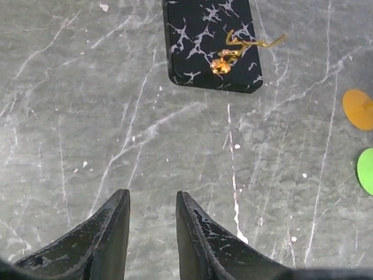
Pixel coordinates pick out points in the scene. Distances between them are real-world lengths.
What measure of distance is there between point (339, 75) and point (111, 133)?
41.7 centimetres

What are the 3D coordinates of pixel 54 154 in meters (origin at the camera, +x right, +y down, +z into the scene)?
(-0.146, 0.016, 0.371)

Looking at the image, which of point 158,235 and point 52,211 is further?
point 158,235

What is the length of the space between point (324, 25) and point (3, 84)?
1.773ft

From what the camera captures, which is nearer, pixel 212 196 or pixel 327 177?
pixel 212 196

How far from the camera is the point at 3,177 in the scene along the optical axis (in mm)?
341

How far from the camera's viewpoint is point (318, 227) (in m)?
0.484

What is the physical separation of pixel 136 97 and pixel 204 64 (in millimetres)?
106

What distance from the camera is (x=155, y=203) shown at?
400 mm

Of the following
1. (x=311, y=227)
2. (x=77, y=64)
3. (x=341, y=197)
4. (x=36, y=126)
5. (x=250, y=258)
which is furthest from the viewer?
(x=341, y=197)

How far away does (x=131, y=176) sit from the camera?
399 mm

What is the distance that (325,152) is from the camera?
21.20 inches

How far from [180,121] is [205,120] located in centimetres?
3.8

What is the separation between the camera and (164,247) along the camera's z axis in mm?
386

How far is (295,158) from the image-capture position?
0.510 meters

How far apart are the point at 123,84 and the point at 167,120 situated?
7.1 centimetres

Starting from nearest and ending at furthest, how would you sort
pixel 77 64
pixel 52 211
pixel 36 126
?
1. pixel 52 211
2. pixel 36 126
3. pixel 77 64

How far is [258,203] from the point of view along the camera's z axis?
0.458 metres

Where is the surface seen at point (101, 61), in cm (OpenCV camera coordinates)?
(-10.8, -9.9, 43.4)

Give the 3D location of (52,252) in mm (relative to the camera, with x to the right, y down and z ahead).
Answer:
(-32, 27, 79)

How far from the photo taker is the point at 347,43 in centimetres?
65.1

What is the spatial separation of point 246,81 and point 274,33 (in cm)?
13.9
